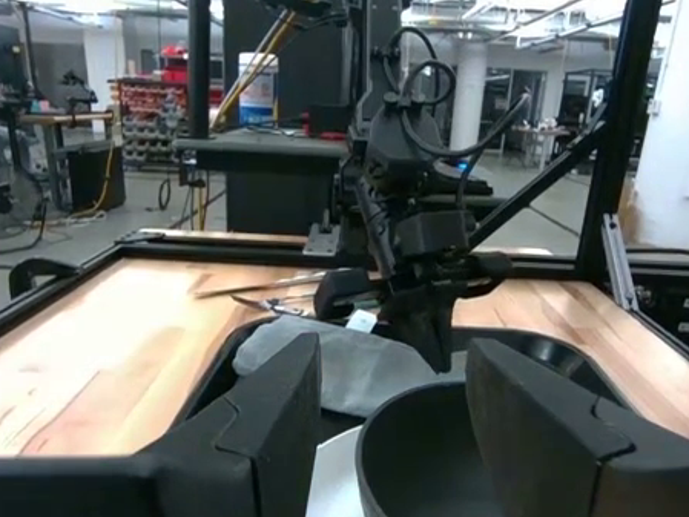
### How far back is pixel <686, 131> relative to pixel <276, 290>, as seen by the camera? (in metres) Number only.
2.47

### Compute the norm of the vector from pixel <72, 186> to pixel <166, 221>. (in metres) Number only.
0.75

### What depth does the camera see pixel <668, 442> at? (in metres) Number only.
0.06

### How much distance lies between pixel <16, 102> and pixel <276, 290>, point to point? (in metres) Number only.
3.81

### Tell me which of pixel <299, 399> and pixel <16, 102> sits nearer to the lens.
pixel <299, 399>

